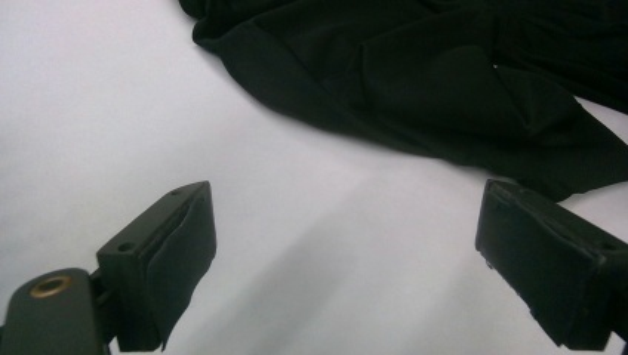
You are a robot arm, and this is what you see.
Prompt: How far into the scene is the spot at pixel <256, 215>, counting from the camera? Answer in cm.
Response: Roughly 15.6 centimeters.

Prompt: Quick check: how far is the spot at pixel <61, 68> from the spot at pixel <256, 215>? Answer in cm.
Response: Roughly 16.4 centimeters.

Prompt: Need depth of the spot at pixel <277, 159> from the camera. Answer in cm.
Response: Roughly 17.5 centimeters.

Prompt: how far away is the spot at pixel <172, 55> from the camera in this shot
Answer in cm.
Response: Roughly 21.5 centimeters.

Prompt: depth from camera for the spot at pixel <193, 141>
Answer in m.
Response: Roughly 0.177 meters.

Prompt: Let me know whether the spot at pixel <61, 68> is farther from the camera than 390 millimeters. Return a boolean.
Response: False

